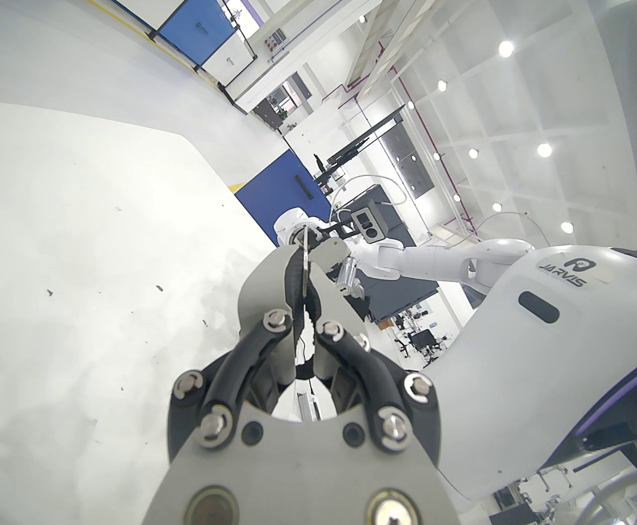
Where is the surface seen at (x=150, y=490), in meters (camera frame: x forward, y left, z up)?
(0.185, 0.131, -0.190)

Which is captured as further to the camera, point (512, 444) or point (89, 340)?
point (512, 444)

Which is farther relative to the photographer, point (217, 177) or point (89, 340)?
point (217, 177)

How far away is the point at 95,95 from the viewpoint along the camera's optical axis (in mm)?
1405

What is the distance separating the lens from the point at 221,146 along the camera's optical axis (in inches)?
121.27

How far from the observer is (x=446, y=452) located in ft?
1.12

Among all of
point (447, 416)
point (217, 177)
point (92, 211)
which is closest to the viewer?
point (92, 211)

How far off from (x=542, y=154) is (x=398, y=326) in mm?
4645

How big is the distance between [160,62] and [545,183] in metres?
6.13

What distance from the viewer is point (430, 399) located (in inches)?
2.70

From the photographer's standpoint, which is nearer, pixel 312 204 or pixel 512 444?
pixel 512 444

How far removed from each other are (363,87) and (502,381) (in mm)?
7089

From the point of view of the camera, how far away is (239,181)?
2.98 metres

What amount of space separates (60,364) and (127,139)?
0.45 meters

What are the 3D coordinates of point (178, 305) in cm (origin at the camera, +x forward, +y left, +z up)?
(33.4, 17.9, -5.5)

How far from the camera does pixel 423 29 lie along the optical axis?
391.1 cm

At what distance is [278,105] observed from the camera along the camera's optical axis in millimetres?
5914

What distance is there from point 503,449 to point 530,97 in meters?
4.89

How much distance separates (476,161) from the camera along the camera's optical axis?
4971mm

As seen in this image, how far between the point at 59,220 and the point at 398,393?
0.36 meters

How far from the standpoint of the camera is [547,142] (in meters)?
3.31

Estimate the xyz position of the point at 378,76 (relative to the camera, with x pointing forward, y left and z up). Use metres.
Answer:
(5.377, -1.737, 4.459)

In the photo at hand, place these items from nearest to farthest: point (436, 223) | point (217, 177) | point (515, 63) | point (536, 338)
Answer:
point (536, 338) → point (217, 177) → point (515, 63) → point (436, 223)
